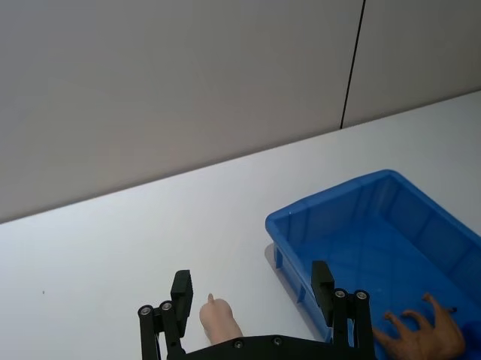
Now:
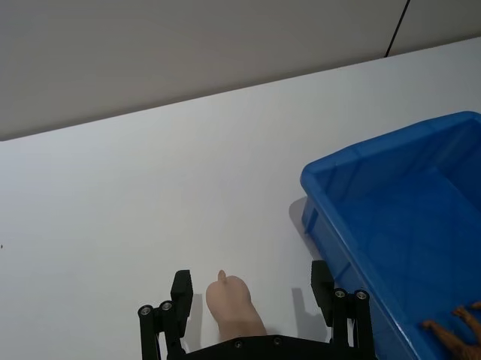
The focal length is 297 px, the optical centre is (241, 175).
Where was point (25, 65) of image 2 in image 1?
[66, 155]
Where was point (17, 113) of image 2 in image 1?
[55, 190]
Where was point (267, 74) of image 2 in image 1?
[246, 148]
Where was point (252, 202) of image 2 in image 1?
[235, 248]
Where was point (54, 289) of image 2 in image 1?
[83, 323]
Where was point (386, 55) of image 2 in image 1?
[341, 127]
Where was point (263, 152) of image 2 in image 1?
[243, 209]
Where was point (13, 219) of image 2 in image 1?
[51, 270]
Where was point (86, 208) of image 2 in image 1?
[107, 259]
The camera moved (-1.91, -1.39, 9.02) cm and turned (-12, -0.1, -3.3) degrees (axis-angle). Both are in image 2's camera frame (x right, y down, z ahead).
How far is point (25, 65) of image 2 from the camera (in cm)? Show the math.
Same point in image 1: (66, 155)
Lens distortion: small
Without the rotation = (66, 155) rotated by (12, 0.1, 3.3) degrees = (63, 80)
Shift in x = 63 − 25 = 38 px
Pixels from centre = 63 − 241 = -178 px
Depth = (focal length × move right − pixels from centre × move ahead) ÷ shift = (297 × (-1.91) − (-178) × 9.02) ÷ 38 = (-567.27 − (-1605.56)) ÷ 38 = 1038.29 ÷ 38 = 27.3 cm
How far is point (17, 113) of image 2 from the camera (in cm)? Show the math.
Same point in image 1: (55, 190)
Lens distortion: small
Without the rotation = (55, 190) rotated by (12, 0.1, 3.3) degrees = (54, 116)
Shift in x = 54 − 17 = 37 px
Pixels from centre = 54 − 241 = -187 px
Depth = (focal length × move right − pixels from centre × move ahead) ÷ shift = (297 × (-1.91) − (-187) × 9.02) ÷ 37 = (-567.27 − (-1686.74)) ÷ 37 = 1119.47 ÷ 37 = 30.3 cm
